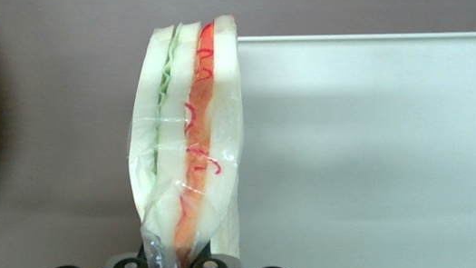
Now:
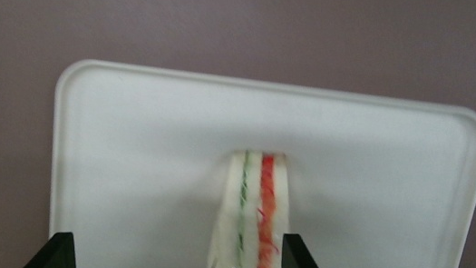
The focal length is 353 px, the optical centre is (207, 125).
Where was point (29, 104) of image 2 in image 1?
[122, 94]
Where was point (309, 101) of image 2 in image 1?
[419, 46]
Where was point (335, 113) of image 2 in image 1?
[448, 54]
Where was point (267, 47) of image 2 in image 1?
out of view
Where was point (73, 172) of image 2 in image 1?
hidden
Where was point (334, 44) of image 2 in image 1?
out of view
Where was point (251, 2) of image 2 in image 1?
out of view
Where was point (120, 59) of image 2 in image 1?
hidden
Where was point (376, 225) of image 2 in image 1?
out of view
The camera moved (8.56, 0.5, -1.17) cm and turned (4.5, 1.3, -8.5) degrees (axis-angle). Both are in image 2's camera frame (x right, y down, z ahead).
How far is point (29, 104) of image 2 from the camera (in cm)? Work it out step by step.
Match in image 1: (122, 94)
Lens distortion: small
Without the rotation = (122, 94) rotated by (-4.5, -1.3, 8.5) degrees = (117, 109)
Disparity in x = 117 - 29 = 88 px
Pixels from centre = 117 - 207 = -90 px
Depth = (focal length * move right - pixels from centre * move ahead) / disparity = (353 * 8.56 - (-90) * (-1.17)) / 88 = (3021.68 - 105.3) / 88 = 2916.38 / 88 = 33.1 cm
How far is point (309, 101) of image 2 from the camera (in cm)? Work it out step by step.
Match in image 1: (419, 46)
Lens distortion: small
Without the rotation = (419, 46) rotated by (-4.5, -1.3, 8.5) degrees = (413, 106)
Disparity in x = 413 - 309 = 104 px
Pixels from centre = 413 - 207 = 206 px
Depth = (focal length * move right - pixels from centre * move ahead) / disparity = (353 * 8.56 - 206 * (-1.17)) / 104 = (3021.68 - (-241.02)) / 104 = 3262.7 / 104 = 31.4 cm
